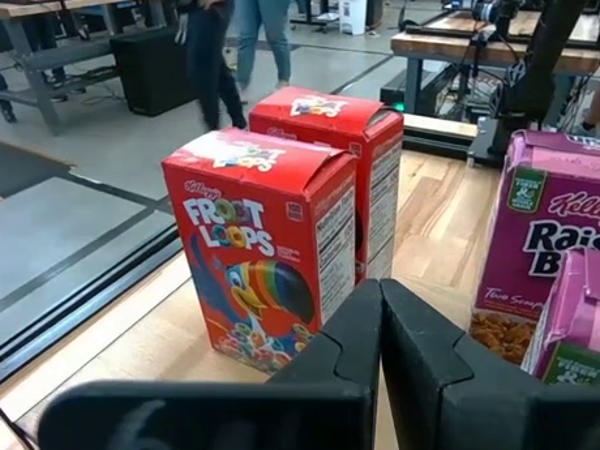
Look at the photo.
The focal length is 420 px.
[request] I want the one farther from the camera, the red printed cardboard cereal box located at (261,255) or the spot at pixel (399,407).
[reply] red printed cardboard cereal box located at (261,255)
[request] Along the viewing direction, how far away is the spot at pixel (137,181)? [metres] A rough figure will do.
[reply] 2.6
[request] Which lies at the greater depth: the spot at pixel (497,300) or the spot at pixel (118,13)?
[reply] spot at pixel (118,13)
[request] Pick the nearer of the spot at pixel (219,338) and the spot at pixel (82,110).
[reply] spot at pixel (219,338)
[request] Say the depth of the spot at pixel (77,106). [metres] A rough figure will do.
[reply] 3.8
